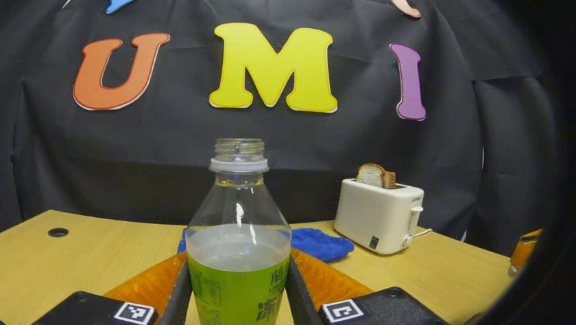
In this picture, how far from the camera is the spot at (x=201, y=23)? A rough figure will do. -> 478 mm
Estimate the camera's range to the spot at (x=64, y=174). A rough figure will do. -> 363 mm
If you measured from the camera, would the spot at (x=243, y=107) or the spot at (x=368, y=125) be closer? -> the spot at (x=243, y=107)
